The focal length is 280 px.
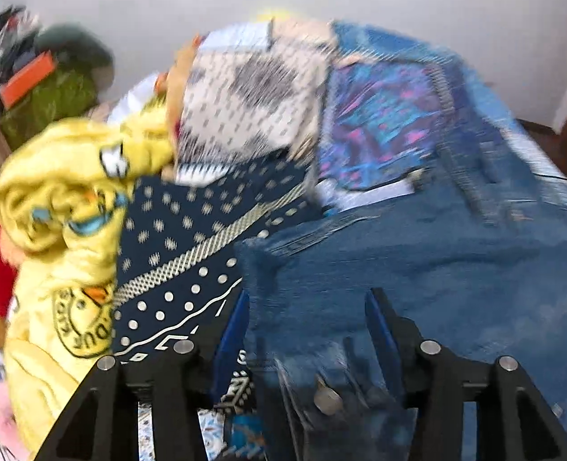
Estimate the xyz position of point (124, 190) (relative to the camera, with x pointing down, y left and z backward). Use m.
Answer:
(-0.043, 0.179, -0.272)

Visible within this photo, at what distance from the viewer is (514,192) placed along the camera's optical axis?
0.693 ft

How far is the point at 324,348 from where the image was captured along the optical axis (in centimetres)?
17.9

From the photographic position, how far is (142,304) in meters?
0.210

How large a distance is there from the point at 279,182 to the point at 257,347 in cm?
19.6

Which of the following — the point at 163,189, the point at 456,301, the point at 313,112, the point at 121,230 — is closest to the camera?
the point at 456,301

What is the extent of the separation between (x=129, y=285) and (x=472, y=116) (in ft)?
1.798

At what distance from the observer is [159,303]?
0.214m

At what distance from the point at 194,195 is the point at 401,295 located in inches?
8.87

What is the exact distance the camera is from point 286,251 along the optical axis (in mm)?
217

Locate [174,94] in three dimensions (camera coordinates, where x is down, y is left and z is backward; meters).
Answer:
(-0.191, 0.160, -0.339)

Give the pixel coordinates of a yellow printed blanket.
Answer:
[60, 227]

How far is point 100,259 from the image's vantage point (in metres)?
0.229

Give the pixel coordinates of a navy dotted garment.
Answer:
(190, 249)

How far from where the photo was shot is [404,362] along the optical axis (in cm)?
6.9

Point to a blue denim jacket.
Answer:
(464, 258)

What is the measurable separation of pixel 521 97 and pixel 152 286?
2.086 m

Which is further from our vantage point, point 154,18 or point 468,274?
point 154,18

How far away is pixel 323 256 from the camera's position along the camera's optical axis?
21.4cm

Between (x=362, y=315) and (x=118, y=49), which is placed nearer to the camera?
(x=362, y=315)
